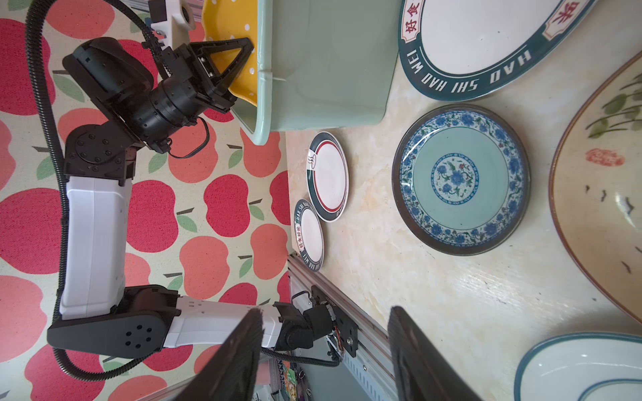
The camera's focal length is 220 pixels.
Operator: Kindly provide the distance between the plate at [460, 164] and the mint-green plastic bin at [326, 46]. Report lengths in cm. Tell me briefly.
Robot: 18.8 cm
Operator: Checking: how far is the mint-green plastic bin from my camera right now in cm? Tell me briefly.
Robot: It's about 24.3 cm away.
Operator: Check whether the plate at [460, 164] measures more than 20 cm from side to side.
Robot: No.
